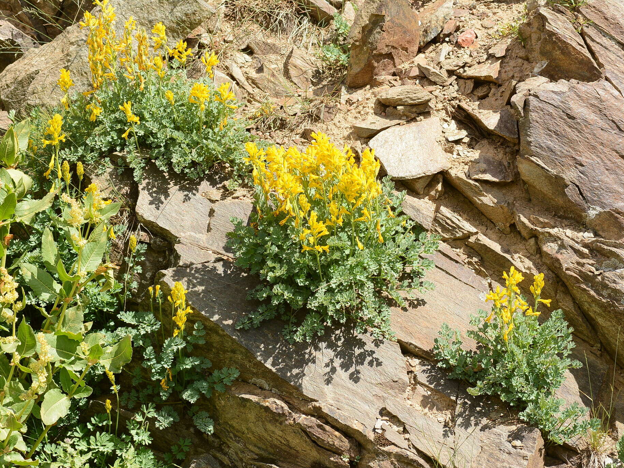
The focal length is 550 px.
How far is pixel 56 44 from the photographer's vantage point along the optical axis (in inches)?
238

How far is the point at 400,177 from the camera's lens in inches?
189

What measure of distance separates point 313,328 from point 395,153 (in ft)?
6.25

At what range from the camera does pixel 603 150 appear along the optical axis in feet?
14.8

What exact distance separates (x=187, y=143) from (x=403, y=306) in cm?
228

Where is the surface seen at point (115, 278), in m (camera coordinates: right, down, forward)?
(-1.59, 0.36, 4.47)

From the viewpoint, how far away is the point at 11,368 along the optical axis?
3.42 metres

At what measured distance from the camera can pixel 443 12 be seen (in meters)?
5.96

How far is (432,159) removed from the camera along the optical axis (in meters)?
4.87

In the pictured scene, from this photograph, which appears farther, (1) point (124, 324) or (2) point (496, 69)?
(2) point (496, 69)

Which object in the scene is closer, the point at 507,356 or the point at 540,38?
the point at 507,356

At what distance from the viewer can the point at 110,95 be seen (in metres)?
4.89

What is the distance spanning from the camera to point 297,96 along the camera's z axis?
5.95 metres

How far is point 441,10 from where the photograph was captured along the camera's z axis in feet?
19.6

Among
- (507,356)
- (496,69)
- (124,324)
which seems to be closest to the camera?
(507,356)

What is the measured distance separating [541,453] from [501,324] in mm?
899

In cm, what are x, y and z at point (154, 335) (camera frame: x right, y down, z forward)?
(-119, 77, 418)

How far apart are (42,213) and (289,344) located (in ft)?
7.62

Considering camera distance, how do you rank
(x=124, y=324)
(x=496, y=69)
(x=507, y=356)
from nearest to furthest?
(x=507, y=356) < (x=124, y=324) < (x=496, y=69)

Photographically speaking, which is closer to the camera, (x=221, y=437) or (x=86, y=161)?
(x=221, y=437)

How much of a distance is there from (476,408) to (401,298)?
0.93 m

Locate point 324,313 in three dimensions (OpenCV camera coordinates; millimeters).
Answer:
(93, 569, 3931)

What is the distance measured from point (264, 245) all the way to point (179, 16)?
324 cm
